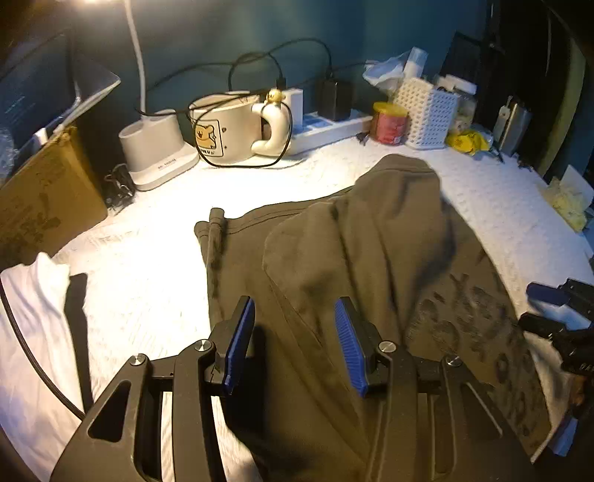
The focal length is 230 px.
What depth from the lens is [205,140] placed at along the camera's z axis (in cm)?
25.5

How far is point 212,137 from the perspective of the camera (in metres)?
0.25

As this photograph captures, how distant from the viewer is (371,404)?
0.324 ft

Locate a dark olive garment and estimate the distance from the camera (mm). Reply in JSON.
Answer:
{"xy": [371, 240], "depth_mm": 173}

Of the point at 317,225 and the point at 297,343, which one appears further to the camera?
the point at 317,225

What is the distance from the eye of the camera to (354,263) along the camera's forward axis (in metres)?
0.16

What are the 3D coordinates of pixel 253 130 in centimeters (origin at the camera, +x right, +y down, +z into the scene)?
(-5.5, -14.8, 26.5)

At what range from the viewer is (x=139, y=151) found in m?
0.24

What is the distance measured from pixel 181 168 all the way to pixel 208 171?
40 millimetres

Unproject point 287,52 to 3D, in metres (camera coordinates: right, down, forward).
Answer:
(-0.012, -0.269, 0.234)

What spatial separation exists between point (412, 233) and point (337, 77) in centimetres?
27.7

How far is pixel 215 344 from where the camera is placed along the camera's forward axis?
8.1 cm

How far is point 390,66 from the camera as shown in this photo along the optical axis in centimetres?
25.4

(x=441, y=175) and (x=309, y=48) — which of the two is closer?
(x=309, y=48)

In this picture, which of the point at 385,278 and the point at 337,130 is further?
the point at 337,130

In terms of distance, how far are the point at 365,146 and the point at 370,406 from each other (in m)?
0.34

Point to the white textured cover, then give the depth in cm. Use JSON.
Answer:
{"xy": [148, 259], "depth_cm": 18.2}

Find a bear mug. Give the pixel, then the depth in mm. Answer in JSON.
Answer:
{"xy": [227, 129], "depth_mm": 245}

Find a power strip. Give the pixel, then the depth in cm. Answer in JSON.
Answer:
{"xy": [326, 128], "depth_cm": 30.1}

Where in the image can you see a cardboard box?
(44,197)

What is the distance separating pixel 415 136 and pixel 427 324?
312 millimetres

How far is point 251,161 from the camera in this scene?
0.28m
